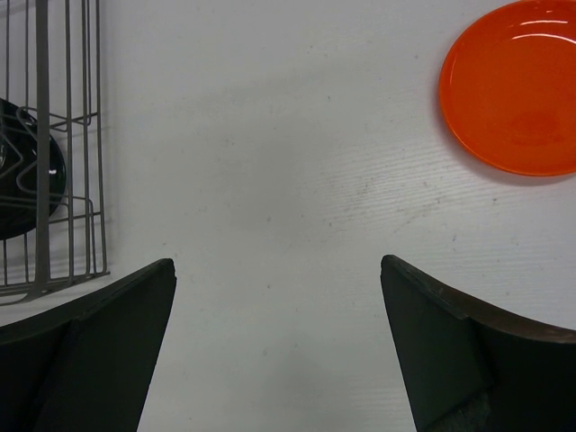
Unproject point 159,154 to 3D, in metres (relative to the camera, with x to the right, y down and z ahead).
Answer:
(-0.138, -0.068, 0.377)

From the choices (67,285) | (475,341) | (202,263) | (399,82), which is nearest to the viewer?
(475,341)

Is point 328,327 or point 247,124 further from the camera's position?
point 247,124

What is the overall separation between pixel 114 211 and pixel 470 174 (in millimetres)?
352

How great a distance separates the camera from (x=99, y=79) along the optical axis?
40.9 centimetres

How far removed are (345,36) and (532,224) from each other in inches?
9.32

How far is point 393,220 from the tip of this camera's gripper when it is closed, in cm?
18.7

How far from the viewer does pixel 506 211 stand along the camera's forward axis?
0.945 feet

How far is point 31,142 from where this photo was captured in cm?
35.1

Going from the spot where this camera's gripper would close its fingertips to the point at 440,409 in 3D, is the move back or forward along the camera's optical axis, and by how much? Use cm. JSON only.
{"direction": "back", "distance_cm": 5.8}

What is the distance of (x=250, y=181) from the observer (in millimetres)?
347

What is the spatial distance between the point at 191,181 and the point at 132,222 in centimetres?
7.9

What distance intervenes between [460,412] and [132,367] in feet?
0.301

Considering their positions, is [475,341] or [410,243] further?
[410,243]

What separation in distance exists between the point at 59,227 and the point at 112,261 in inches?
3.21

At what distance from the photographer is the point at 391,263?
136 mm

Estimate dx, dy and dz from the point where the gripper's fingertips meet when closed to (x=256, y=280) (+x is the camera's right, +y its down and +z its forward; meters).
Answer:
(-0.026, 0.039, 0.184)

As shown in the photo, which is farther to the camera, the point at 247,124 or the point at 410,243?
the point at 247,124

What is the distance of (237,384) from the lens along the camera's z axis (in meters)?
0.326

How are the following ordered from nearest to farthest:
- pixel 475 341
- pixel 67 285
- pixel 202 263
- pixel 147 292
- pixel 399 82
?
pixel 475 341 < pixel 147 292 < pixel 399 82 < pixel 202 263 < pixel 67 285

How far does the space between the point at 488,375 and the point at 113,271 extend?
379 millimetres

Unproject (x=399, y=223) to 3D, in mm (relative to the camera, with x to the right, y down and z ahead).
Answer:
(95, 4, 308)

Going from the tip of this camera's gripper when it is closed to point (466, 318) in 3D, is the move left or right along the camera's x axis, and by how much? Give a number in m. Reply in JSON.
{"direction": "right", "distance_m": 0.046}

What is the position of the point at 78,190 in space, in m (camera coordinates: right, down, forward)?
(-0.238, -0.032, 0.397)

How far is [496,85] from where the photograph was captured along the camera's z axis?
11.68 inches

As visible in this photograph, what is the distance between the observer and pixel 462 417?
8.0 centimetres

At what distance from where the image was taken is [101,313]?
9.1 cm
